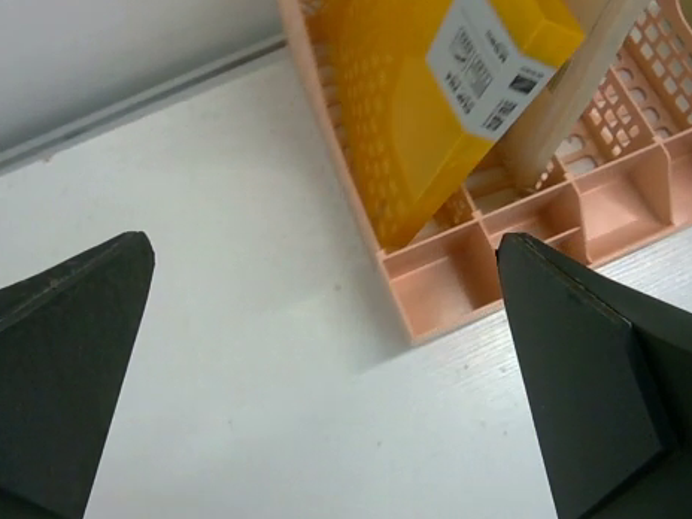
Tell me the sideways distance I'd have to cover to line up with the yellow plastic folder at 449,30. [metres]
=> right 0.063 m
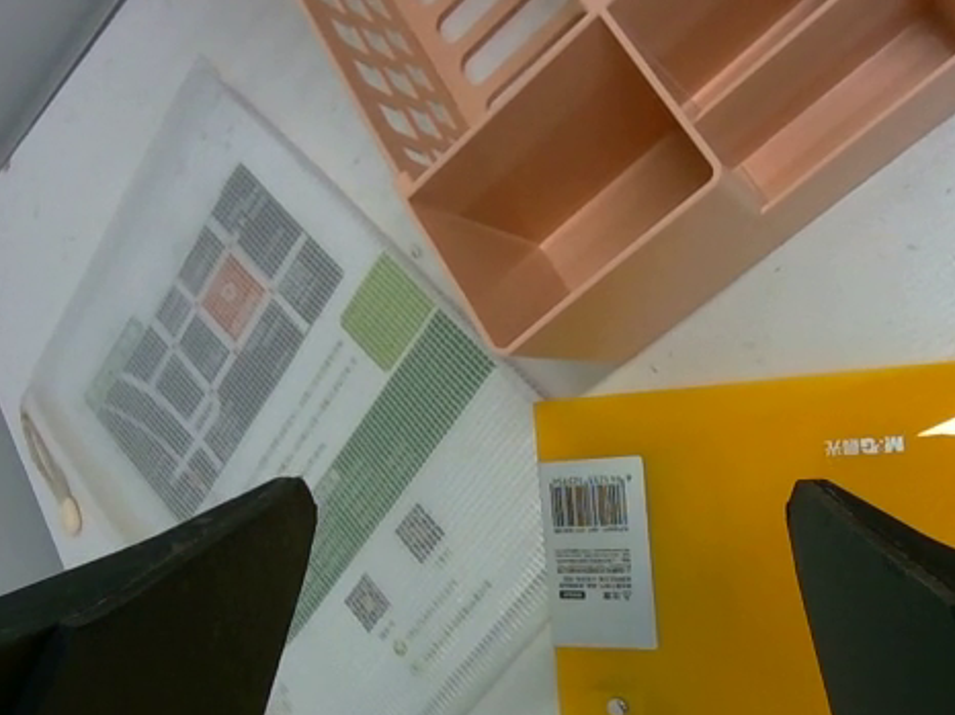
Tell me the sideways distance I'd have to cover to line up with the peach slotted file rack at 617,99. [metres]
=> right 0.019 m
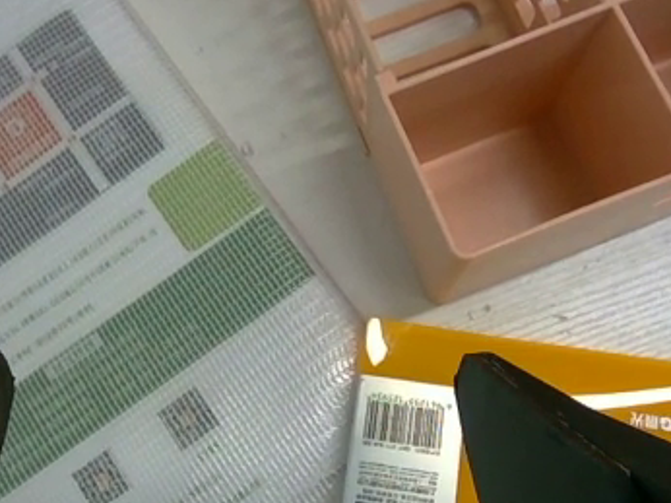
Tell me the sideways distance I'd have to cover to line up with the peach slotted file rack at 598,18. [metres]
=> right 0.118 m
